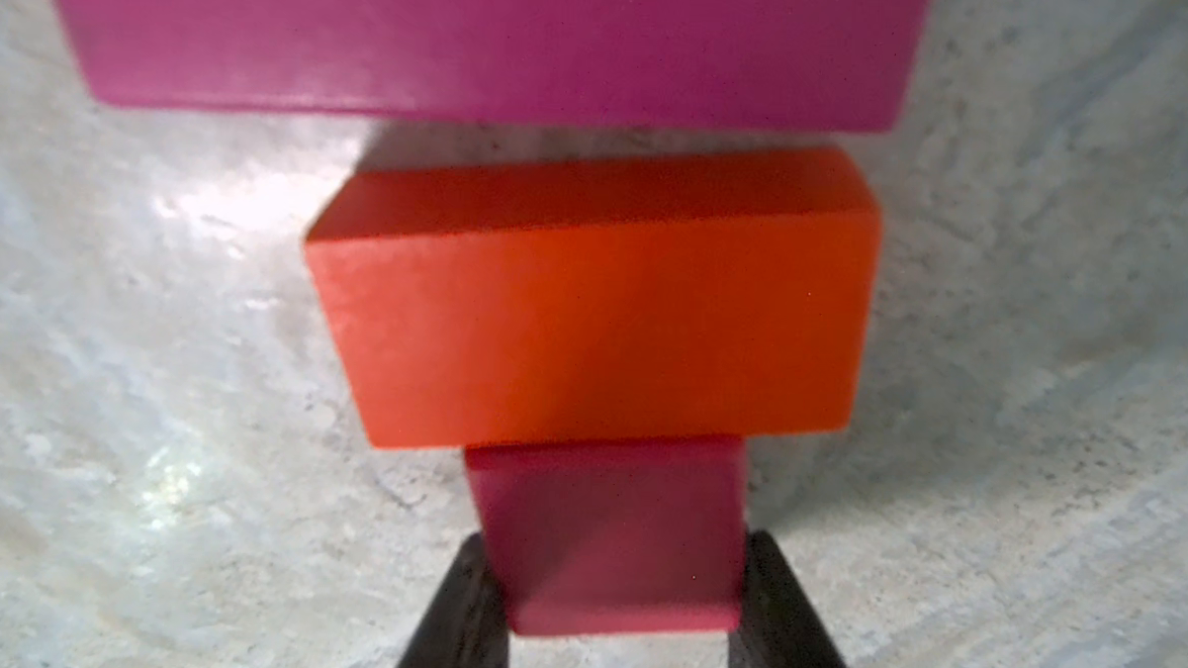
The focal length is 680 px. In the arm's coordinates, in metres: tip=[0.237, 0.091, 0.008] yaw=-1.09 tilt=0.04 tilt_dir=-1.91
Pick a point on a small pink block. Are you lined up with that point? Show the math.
Small pink block: pixel (606, 516)
Spot straight below the gripper: (612, 622)
Error right in the image ≈ 0.000 m
Error up in the image ≈ 0.025 m
Image right, in the arm's axes = (cos(yaw), sin(yaw)) = (cos(-1.09), sin(-1.09)) = (0.462, -0.887)
Image up, in the arm's axes = (-sin(yaw), cos(yaw)) = (0.887, 0.462)
Move = error right * image right + error up * image up = 0.000 * (0.462, -0.887) + 0.025 * (0.887, 0.462) = (0.022, 0.012) m
Goal = tip + move = (0.237, 0.091) + (0.022, 0.012) = (0.259, 0.103) m
Length of the move = sqrt(0.022^2 + 0.012^2) = 0.025 m
Lined up (within 0.02 m)? 0.025 >= 0.02, so no
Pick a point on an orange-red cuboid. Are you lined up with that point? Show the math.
Orange-red cuboid: pixel (599, 315)
Spot straight below the gripper: (612, 622)
Error right in the image ≈ -0.002 m
Error up in the image ≈ 0.051 m
Image right, in the arm's axes = (cos(yaw), sin(yaw)) = (cos(-1.09), sin(-1.09)) = (0.462, -0.887)
Image up, in the arm's axes = (-sin(yaw), cos(yaw)) = (0.887, 0.462)
Move = error right * image right + error up * image up = -0.002 * (0.462, -0.887) + 0.051 * (0.887, 0.462) = (0.044, 0.025) m
Goal = tip + move = (0.237, 0.091) + (0.044, 0.025) = (0.281, 0.116) m
Length of the move = sqrt(0.044^2 + 0.025^2) = 0.051 m
Lined up (within 0.02 m)? 0.051 >= 0.02, so no
